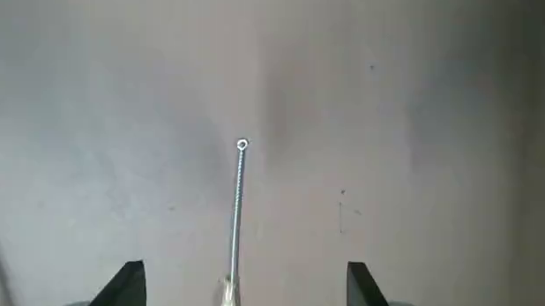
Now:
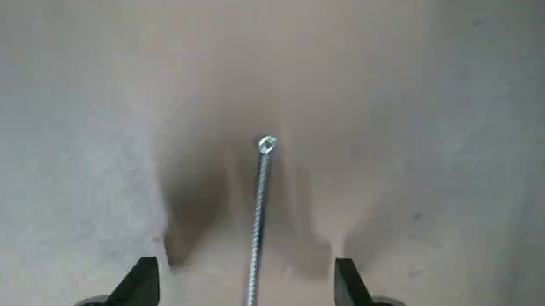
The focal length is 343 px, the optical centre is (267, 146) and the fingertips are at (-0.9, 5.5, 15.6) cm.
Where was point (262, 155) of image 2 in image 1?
[240, 150]
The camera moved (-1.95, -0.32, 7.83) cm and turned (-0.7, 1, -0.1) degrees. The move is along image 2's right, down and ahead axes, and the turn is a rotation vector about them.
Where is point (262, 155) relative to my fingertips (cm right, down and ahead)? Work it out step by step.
Same point in image 1: (240, 150)
Lens distortion: small
Corrected for the turn = (240, 150) rotated by (0.7, -1, 0.1) degrees = (234, 146)
Parallax in x = 234 - 262 = -28 px
Pixels from centre = 234 - 267 = -33 px
Depth = (focal length * move right - pixels from centre * move ahead) / parallax = (343 * (-1.95) - (-33) * 7.83) / (-28) = (-668.85 - (-258.39)) / (-28) = -410.46 / (-28) = 14.7 cm
Right of the camera = (x - centre x) * depth / focal length = (262 - 267) * 14.7 / 343 = -0.2 cm
Down from the camera = (y - centre y) * depth / focal length = (155 - 146) * 14.7 / 343 = 0.4 cm
Offset = (right, down, depth) - fingertips = (-0.2, 0.4, 14.7) - (-0.9, 5.5, 15.6) = (0.7, -5.1, -0.9) cm
Between the fingers? no
